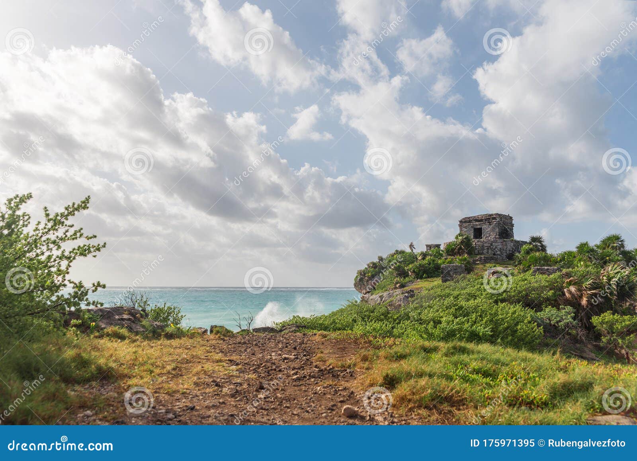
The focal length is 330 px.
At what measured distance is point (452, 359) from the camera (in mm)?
8266

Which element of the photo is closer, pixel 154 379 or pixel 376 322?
pixel 154 379

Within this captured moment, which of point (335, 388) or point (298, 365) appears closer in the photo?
point (335, 388)

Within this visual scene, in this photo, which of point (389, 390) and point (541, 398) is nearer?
point (541, 398)

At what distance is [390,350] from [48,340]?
28.2 feet

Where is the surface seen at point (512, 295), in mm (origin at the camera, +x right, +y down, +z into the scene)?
(9679, 3246, 16297)

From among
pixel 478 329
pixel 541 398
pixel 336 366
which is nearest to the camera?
pixel 541 398

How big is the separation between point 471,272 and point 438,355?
73.3 ft

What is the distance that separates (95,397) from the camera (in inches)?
226

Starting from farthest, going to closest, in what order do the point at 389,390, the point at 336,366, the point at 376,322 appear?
the point at 376,322 > the point at 336,366 > the point at 389,390

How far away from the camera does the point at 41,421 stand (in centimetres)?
461

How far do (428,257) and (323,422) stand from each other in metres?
32.0

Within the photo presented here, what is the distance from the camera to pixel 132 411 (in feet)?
18.0

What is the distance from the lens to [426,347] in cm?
967

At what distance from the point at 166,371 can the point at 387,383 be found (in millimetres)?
5470

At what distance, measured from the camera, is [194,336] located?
1456 cm

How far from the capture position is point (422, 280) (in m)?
30.4

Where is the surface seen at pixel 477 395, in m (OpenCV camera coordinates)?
(2.93, 3.05, 6.03)

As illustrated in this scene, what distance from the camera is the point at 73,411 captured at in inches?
202

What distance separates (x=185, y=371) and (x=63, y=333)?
3.26 m

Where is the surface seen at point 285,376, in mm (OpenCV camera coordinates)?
(-850, 3739, 8352)

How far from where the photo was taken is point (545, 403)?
572 cm

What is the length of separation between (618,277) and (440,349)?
1309 cm
